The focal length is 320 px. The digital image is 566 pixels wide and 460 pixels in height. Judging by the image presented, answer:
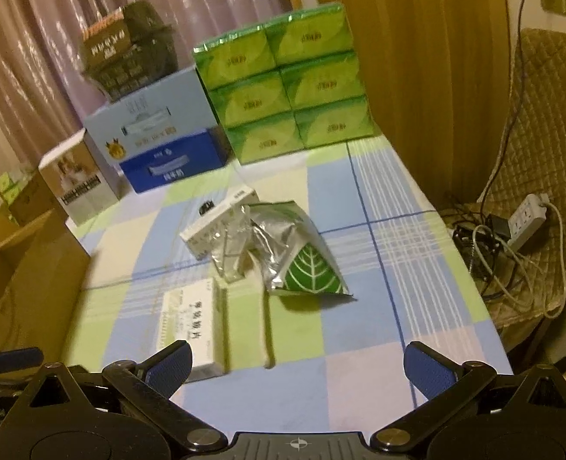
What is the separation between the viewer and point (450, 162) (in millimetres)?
858

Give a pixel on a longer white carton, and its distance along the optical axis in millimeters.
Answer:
[217,222], 451 millimeters

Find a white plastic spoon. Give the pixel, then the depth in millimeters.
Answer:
(263,326), 334 millimeters

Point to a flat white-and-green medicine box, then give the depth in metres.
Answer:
(191, 324), 0.333 metres

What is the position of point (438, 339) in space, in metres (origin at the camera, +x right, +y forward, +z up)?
(0.144, 0.261, -0.098)

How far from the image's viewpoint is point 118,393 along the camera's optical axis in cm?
6.8

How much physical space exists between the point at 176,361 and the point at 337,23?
522 millimetres

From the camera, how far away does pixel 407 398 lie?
0.231 m

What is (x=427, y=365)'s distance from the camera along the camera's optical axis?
0.325 ft

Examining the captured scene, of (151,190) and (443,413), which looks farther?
(151,190)

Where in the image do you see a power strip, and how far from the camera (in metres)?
(531, 220), 0.560 metres

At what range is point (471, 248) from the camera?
0.639 metres

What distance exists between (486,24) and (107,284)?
1.034 meters

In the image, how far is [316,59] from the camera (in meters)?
0.484

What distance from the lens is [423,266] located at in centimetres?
33.1

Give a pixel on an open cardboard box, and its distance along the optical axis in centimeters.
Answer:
(35, 278), 38.7 centimeters

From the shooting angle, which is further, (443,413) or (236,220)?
(236,220)

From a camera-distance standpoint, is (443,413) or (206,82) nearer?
(443,413)

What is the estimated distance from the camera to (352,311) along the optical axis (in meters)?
0.317

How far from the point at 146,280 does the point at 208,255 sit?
4.19 inches

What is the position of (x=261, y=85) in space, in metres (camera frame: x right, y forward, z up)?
(-0.039, 0.521, 0.252)
